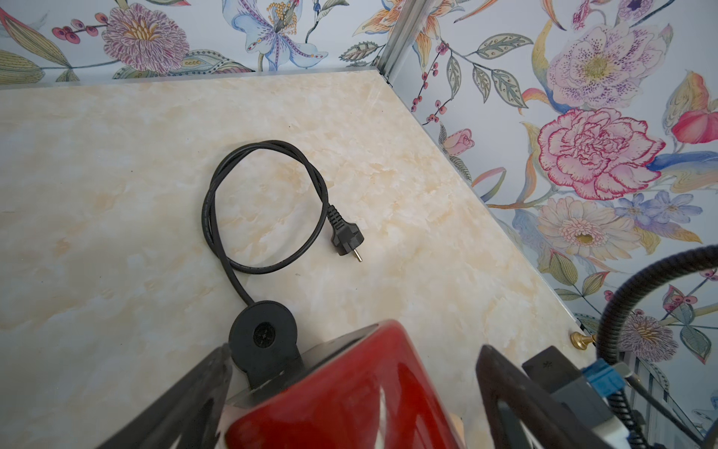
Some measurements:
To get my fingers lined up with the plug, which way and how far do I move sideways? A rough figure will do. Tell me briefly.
12 millimeters left to line up with the plug.
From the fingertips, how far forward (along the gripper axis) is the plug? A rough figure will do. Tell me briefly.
Approximately 197 millimeters.
